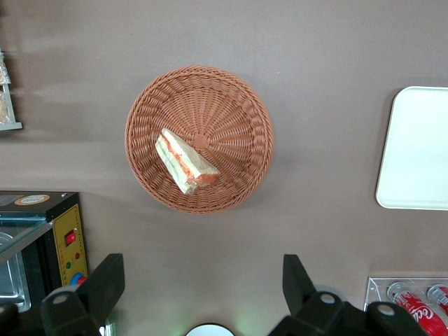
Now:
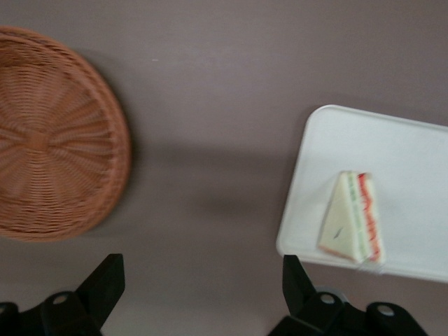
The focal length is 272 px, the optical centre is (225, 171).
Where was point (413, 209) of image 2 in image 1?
out of view
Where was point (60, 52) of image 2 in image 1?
[225, 76]
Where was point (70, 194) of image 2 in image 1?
[222, 178]
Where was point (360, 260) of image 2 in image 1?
out of view
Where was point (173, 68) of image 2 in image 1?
[292, 76]
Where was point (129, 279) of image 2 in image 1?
[263, 239]
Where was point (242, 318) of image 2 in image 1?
[351, 262]
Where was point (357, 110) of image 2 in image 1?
[433, 88]
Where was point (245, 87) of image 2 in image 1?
[345, 83]
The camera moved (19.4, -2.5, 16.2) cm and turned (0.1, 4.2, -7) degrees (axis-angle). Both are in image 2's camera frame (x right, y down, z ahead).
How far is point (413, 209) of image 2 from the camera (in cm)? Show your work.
In image 1: out of view, so can't triangulate
Depth by eye ≈ 46.3 cm
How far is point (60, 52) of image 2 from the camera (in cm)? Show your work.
In image 1: (225, 76)
Lens distortion: small
With the camera's turn undone = (225, 76) rotated by (-0.1, -4.2, 7) degrees = (217, 76)
Disparity in x = 217 - 60 = 157 px
Pixels from centre = 217 - 225 = -8 px
Depth = (focal length * move right - pixels from centre * move ahead) / disparity = (272 * 19.4 - (-8) * 16.2) / 157 = (5276.8 - (-129.6)) / 157 = 5406.4 / 157 = 34.4 cm
